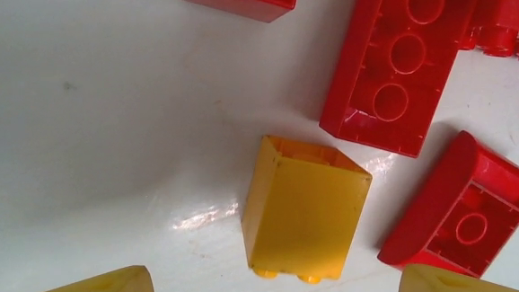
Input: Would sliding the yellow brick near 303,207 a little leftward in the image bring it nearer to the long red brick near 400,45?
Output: no
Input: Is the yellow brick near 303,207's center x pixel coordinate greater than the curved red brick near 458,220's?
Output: no
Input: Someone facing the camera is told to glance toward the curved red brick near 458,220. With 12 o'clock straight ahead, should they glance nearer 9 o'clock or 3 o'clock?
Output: 9 o'clock
